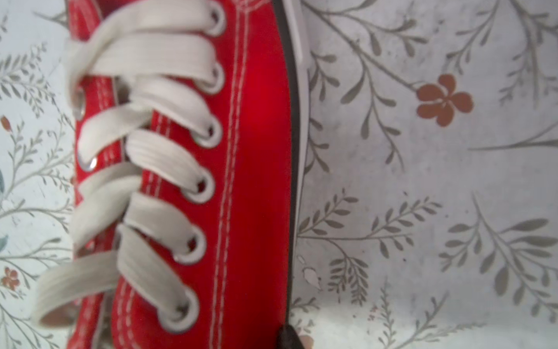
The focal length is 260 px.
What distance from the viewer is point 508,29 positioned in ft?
0.36

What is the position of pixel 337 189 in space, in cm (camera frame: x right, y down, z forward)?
(2.5, 0.6, 12.0)

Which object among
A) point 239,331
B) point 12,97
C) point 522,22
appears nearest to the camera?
point 239,331

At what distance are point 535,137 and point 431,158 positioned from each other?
0.03 m

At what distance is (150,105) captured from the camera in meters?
0.07

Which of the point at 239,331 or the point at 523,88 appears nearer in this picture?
the point at 239,331

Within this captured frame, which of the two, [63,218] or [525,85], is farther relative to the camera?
[63,218]

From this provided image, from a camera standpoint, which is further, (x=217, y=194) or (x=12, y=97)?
(x=12, y=97)

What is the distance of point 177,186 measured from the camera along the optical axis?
6.9cm

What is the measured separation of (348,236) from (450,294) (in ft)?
0.15

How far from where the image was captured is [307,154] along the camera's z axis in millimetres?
121

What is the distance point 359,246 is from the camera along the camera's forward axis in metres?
0.12

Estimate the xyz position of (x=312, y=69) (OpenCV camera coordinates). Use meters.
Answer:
(0.013, -0.042, 0.118)

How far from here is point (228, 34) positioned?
7.9 cm

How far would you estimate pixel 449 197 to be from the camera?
4.54 inches

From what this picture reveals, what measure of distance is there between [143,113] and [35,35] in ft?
0.43

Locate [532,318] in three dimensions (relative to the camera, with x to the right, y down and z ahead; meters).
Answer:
(0.099, 0.054, 0.115)

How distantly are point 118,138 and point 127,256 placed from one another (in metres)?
0.03

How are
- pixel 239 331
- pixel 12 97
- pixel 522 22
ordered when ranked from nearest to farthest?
pixel 239 331 < pixel 522 22 < pixel 12 97

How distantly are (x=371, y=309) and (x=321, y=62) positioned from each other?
104 mm

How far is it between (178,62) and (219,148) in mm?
24

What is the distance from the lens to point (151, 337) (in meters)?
0.06

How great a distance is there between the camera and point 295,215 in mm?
121
